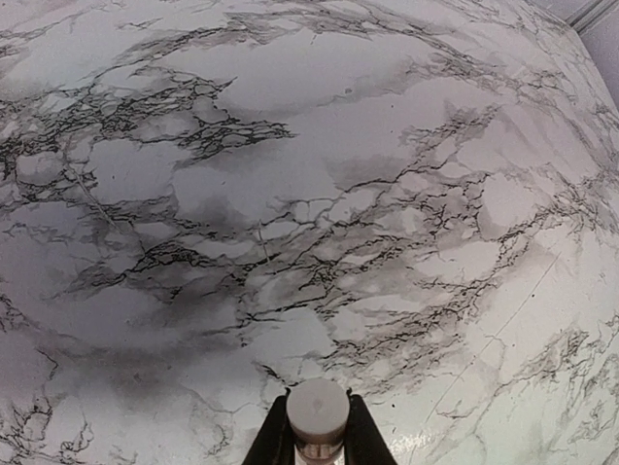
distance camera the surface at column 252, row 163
184 millimetres, roughly.
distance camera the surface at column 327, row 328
171 millimetres, roughly.
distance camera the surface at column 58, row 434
121 millimetres, roughly.
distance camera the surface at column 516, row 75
275 millimetres, roughly.
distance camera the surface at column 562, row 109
286 millimetres, roughly.
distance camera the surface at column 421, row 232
198 millimetres, roughly.
